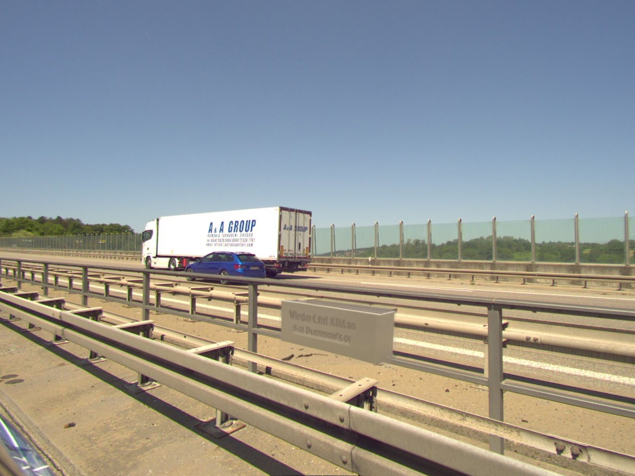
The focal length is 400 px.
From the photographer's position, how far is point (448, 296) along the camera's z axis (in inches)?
569

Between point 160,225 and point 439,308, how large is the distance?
25286 mm

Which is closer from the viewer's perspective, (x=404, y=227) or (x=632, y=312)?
(x=632, y=312)

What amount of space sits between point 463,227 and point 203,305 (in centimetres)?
1757

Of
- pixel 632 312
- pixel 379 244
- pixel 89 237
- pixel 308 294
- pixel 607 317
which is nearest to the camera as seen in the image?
pixel 607 317

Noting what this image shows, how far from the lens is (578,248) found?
19.6 meters

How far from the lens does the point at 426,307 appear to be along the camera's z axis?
11.0 metres

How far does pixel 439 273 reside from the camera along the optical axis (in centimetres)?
2308

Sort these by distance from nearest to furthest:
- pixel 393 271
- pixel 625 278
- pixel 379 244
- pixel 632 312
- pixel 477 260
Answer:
pixel 632 312 → pixel 625 278 → pixel 477 260 → pixel 393 271 → pixel 379 244

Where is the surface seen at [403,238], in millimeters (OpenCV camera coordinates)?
(5690, 36, 26008)

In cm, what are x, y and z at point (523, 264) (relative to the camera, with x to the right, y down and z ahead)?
(1106, 137, 2107)

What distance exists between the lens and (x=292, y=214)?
2108cm

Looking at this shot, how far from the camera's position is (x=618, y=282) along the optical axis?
60.3 feet

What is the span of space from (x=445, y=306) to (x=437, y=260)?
1373cm

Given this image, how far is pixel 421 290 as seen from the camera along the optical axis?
16692 mm

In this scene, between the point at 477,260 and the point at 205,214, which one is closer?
the point at 477,260

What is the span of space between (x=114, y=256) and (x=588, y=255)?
53.4 metres

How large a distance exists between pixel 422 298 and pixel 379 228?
14062 mm

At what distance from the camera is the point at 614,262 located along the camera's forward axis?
61.1 ft

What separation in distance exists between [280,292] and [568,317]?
29.6ft

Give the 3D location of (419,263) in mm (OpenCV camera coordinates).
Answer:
(6494, 1603, 25213)

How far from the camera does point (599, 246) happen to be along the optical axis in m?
18.9

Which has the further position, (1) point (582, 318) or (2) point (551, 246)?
(2) point (551, 246)
